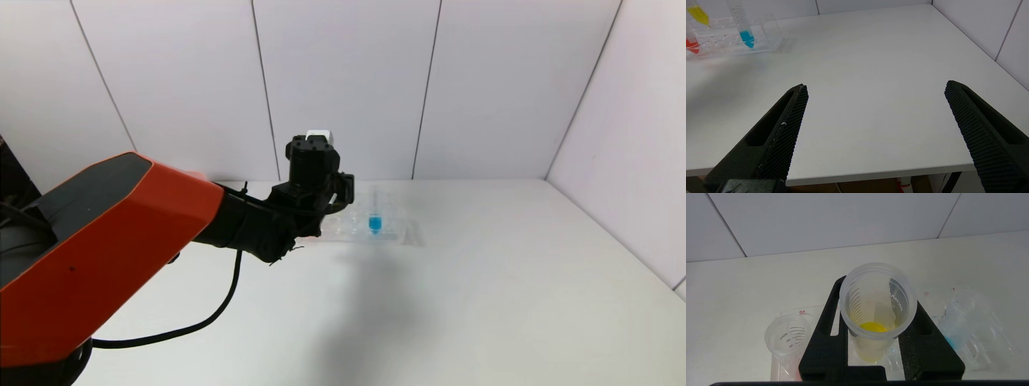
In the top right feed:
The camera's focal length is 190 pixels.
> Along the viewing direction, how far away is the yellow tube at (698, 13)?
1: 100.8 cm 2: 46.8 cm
2
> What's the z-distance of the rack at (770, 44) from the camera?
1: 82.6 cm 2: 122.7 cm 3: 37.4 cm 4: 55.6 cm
4
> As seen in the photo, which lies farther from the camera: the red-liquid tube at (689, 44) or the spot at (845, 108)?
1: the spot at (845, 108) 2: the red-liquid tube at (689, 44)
2
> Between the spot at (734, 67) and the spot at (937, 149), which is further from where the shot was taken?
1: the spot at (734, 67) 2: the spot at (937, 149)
1
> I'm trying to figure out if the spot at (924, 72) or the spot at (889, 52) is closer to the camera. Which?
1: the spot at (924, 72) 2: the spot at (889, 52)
1
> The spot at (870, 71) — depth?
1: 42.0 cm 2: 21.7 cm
1
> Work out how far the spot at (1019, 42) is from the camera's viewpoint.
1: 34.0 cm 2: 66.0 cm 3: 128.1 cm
1
